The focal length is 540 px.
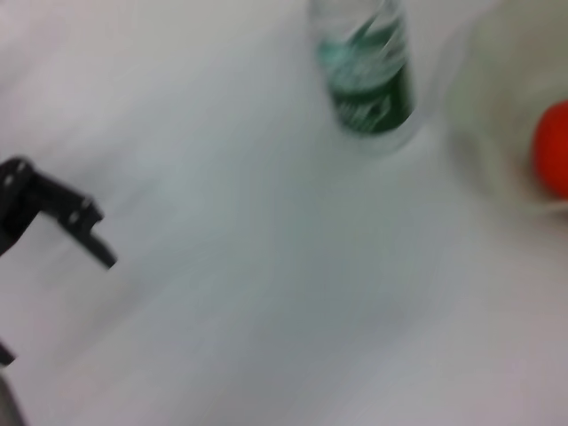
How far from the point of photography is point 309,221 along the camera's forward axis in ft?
1.330

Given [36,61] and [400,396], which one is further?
[36,61]

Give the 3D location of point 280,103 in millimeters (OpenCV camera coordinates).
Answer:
(-9, -97, 469)

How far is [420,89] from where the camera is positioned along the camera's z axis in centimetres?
43.6

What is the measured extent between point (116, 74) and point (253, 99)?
15.9 cm

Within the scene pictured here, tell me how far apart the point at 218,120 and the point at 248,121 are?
0.029m

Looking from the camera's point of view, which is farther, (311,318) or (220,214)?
(220,214)

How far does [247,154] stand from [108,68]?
20.2 centimetres

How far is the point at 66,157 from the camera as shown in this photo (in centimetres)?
50.6

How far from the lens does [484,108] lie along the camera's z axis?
1.229 feet

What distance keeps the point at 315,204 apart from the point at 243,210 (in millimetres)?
59

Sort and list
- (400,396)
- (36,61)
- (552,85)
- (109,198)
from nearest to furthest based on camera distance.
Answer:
(400,396) < (552,85) < (109,198) < (36,61)

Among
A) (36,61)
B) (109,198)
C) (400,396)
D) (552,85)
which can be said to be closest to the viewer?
(400,396)

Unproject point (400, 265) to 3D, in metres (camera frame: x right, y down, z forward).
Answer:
(0.076, 0.036, 0.370)

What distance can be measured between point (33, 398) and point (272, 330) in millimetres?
188

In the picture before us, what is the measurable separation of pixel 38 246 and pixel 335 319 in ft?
0.887

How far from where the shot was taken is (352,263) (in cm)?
38.1

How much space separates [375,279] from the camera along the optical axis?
37.0 centimetres

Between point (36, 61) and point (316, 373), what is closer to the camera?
point (316, 373)

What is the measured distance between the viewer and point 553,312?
1.078ft

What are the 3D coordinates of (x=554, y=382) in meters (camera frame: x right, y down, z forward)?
(0.152, 0.097, 0.311)

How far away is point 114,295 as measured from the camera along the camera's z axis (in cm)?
42.2

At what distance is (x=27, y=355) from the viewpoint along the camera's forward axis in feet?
1.375
